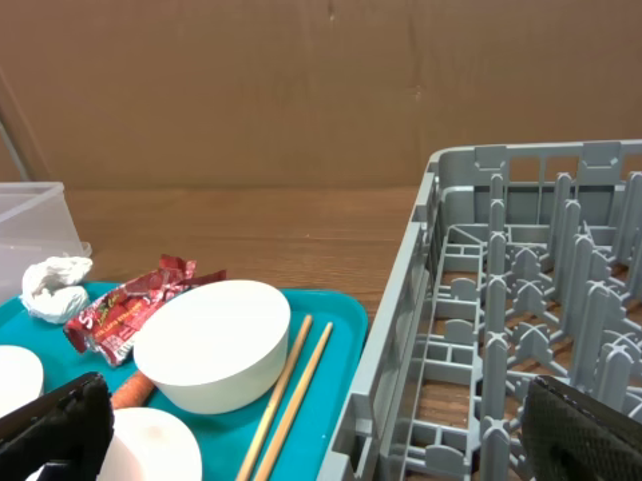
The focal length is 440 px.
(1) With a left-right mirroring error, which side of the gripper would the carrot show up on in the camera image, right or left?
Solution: right
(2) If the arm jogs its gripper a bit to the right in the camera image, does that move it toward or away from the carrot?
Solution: away from
